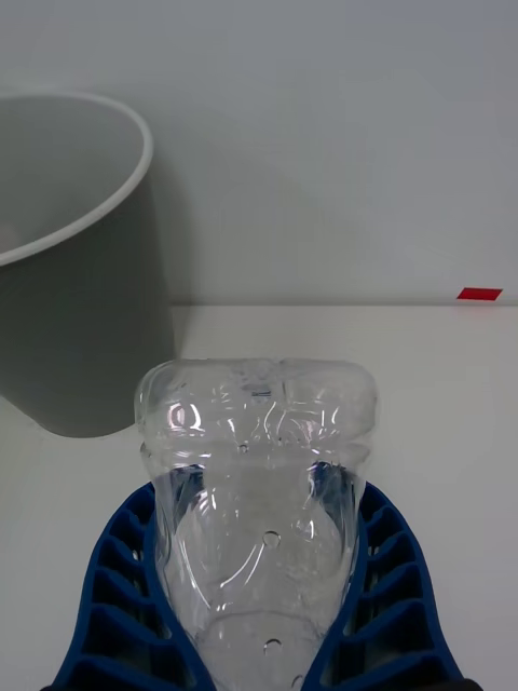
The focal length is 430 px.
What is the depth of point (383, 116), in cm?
32.6
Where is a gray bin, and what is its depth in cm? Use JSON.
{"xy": [76, 312], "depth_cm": 26.2}
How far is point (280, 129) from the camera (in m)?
0.338
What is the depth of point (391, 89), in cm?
31.0
